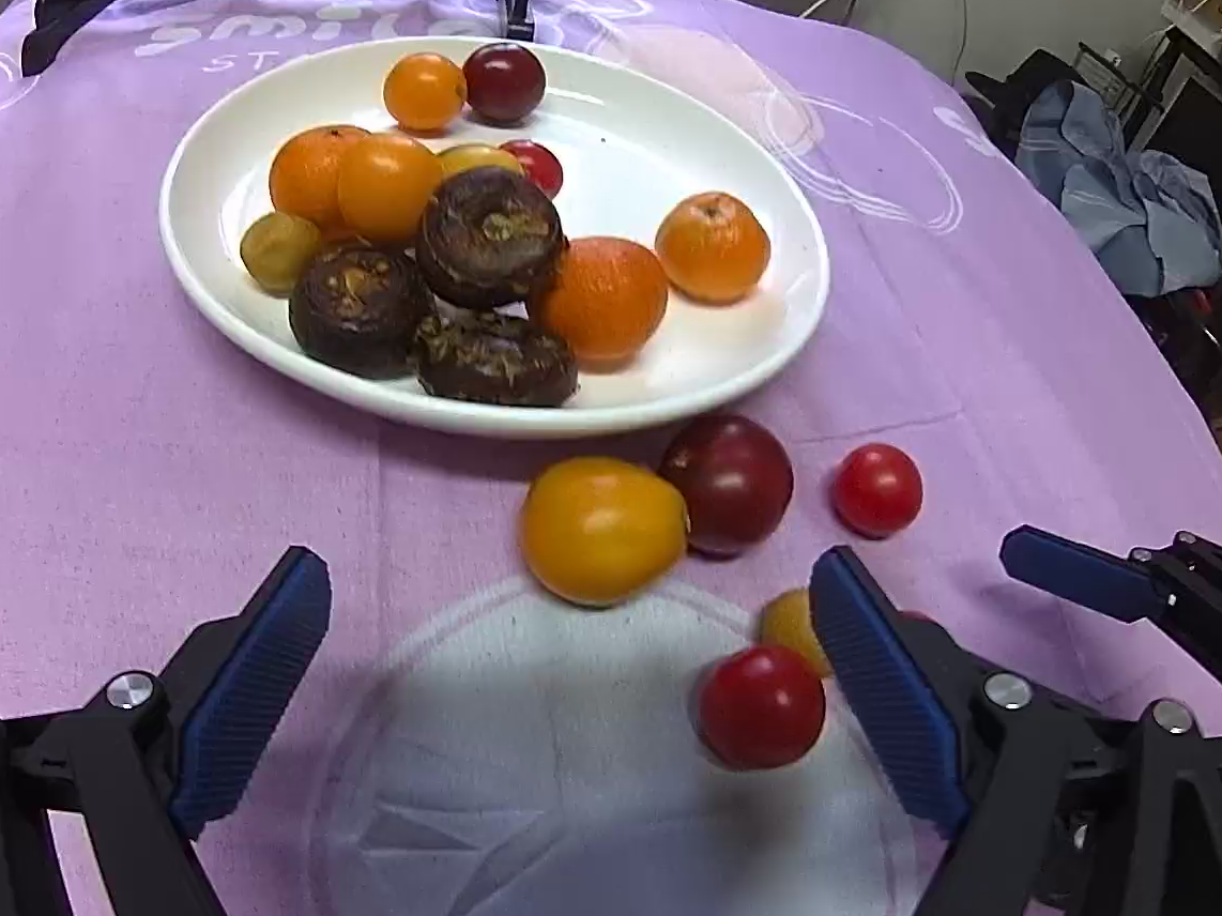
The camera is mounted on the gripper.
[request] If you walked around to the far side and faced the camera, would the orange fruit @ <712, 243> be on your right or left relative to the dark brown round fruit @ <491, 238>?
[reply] Left
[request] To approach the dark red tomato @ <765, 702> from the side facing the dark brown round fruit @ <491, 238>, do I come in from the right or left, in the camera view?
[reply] Left
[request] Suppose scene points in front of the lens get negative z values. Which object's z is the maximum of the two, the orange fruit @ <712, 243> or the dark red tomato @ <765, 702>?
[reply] The dark red tomato
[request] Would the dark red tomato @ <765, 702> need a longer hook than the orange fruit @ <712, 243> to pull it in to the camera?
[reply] No
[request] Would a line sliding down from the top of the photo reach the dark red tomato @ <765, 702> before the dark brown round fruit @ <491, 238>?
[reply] No
